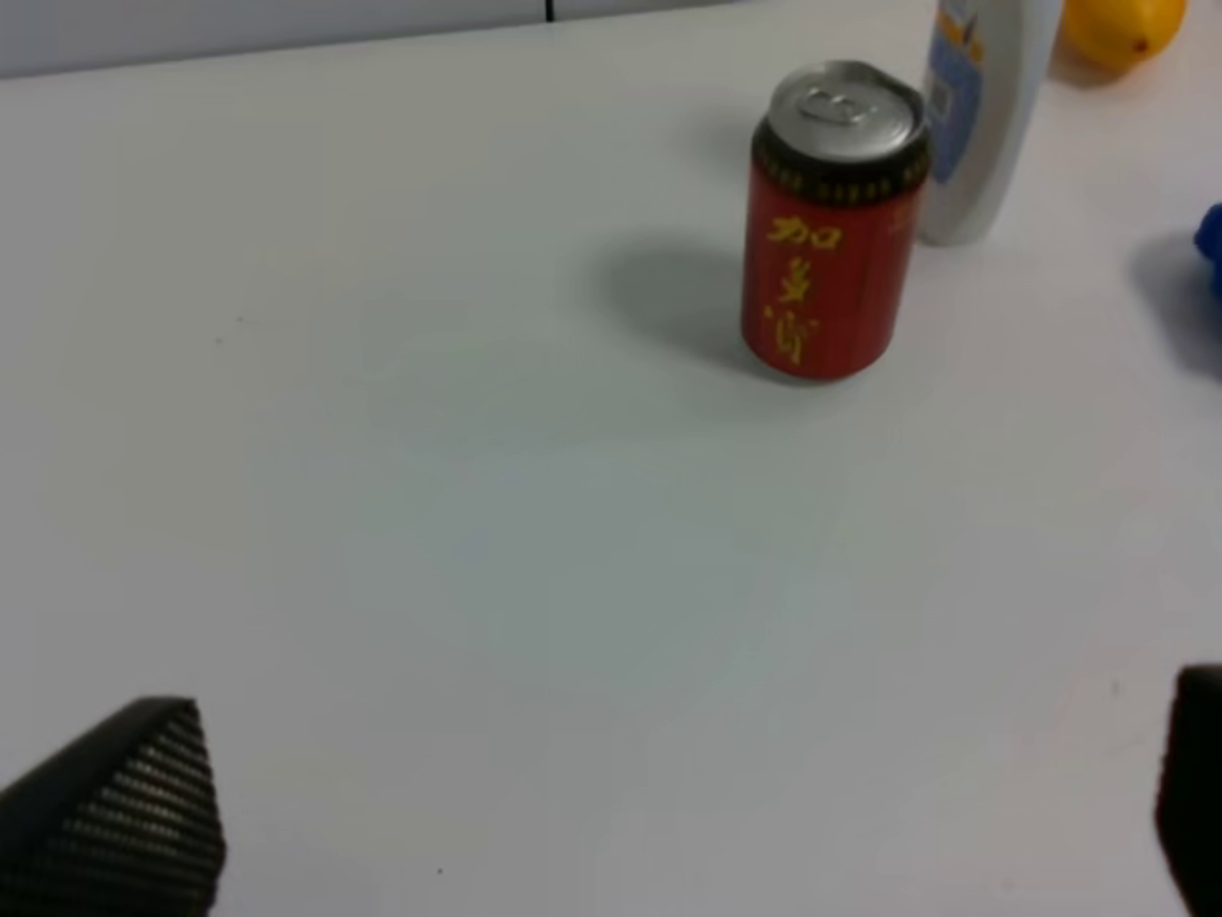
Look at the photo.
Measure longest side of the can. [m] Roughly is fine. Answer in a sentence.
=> The span of the can along its longest direction is 0.12m.
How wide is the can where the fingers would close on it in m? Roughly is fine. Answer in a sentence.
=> For the can, the width is 0.06m.
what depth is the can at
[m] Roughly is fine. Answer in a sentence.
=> Along the camera's viewing axis, the can is 0.41m out.
